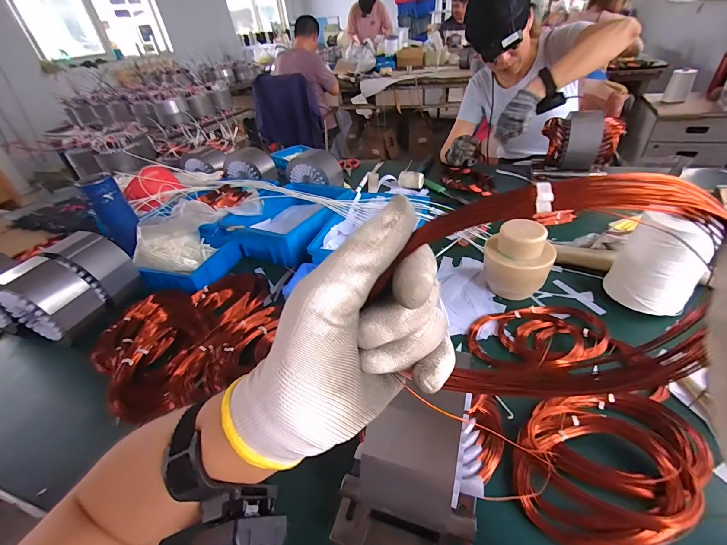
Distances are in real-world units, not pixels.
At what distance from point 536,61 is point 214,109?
64.00 inches

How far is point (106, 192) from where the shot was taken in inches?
26.79

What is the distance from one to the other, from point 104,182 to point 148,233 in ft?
0.448

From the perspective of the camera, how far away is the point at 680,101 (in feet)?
6.570

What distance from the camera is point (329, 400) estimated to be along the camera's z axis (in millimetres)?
149

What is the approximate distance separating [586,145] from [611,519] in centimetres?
85.9

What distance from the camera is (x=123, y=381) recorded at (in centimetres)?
50.4

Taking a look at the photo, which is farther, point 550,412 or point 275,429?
point 550,412

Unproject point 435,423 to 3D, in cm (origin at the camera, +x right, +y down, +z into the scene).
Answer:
(5.4, 11.4, 24.9)

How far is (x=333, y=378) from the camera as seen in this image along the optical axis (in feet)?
0.466

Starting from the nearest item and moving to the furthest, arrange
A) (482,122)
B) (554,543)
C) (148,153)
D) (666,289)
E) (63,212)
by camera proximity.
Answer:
(554,543) → (666,289) → (63,212) → (482,122) → (148,153)

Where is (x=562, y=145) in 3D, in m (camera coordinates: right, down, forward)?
(0.530, -0.338, 0.874)

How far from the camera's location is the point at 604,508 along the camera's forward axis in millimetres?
330

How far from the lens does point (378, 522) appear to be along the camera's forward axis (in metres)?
0.337

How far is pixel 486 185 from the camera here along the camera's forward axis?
98.5cm

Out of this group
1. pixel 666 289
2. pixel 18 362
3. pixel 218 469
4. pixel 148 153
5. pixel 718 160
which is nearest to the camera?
pixel 218 469

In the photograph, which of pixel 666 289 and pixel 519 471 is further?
pixel 666 289

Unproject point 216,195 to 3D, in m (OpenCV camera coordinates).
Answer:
(-0.383, -0.199, 0.856)

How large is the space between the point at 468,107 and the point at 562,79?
0.451 m

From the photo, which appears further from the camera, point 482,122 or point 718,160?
point 718,160

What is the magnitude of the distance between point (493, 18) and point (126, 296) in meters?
1.128

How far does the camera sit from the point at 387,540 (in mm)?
323

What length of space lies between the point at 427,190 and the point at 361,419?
930mm
